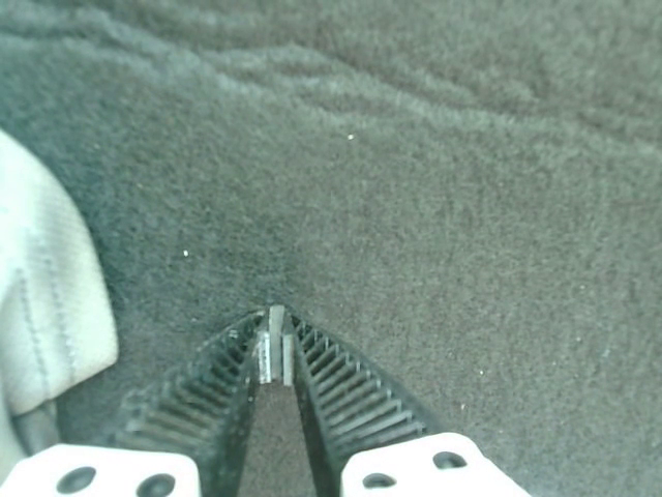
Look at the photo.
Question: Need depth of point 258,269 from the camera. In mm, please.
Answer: Roughly 146 mm

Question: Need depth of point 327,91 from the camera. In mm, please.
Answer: Roughly 140 mm

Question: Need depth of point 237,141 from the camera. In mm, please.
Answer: Roughly 138 mm

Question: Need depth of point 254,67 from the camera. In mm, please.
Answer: Roughly 137 mm

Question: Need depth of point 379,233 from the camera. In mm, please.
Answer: Roughly 148 mm

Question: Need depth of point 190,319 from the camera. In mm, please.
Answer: Roughly 147 mm

